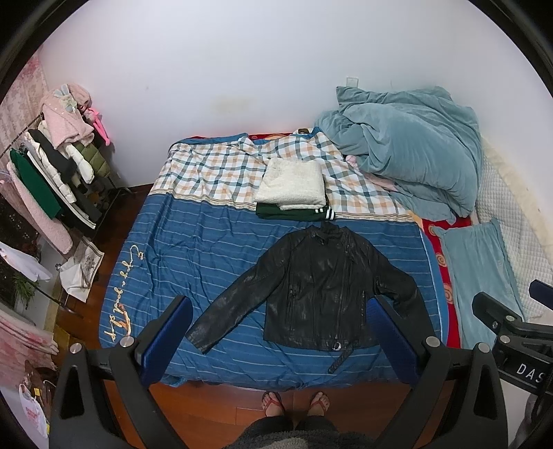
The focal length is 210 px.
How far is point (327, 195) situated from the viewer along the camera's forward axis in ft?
3.308

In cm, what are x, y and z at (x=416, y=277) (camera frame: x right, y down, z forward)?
(59.0, 19.0, 74.1)

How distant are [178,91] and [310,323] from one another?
1629mm

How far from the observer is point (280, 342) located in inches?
25.01

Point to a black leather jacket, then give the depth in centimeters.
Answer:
[318,290], 75.6 centimeters

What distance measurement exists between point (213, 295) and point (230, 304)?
82 mm

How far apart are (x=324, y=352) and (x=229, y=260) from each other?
507 millimetres

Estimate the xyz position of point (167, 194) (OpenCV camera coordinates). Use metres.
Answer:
(-0.603, -0.209, 1.072)

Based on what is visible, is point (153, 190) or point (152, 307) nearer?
point (152, 307)

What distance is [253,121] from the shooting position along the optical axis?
138.8cm

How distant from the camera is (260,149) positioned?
133.1 cm

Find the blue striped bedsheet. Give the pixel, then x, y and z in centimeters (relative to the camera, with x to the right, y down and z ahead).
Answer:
[194, 249], at (-35.5, 7.3, 88.2)

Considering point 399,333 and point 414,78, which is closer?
point 399,333

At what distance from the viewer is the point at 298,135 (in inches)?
52.43

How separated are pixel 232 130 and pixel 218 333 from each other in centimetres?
137.4

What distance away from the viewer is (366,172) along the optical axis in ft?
3.407

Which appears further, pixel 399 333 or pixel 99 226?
pixel 99 226

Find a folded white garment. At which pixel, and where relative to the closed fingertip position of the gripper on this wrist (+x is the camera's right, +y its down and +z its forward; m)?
(294, 185), offset (0.081, -0.240, 0.783)

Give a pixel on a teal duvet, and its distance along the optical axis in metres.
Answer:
[408,152], 0.805 metres

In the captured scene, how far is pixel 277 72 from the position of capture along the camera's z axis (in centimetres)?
109.1

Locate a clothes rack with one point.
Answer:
(52,173)

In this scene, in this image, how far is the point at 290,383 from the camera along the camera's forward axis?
1.961 ft
